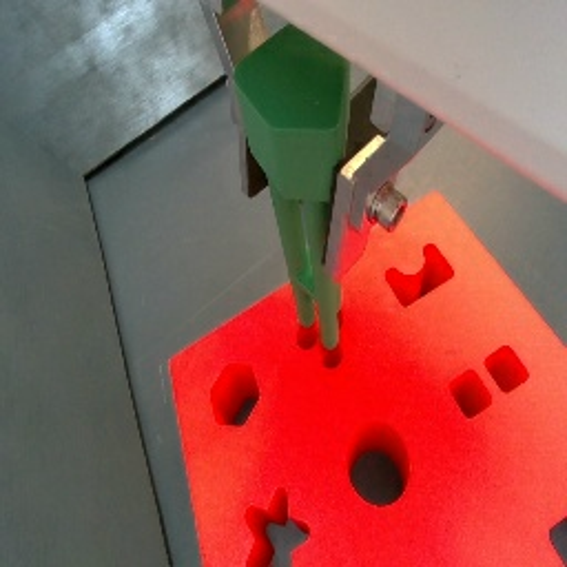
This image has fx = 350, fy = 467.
Question: Which is more close to camera, the surface at (187, 526) or the surface at (249, 501)?
Answer: Pretty sure it's the surface at (249, 501).

Question: What's the distance to the surface at (127, 475) from the camera position in mm?
Answer: Approximately 258mm.

Question: Quick one: the surface at (87, 461) or the surface at (286, 448), which is farther out from the camera?
Answer: Farther: the surface at (87, 461)

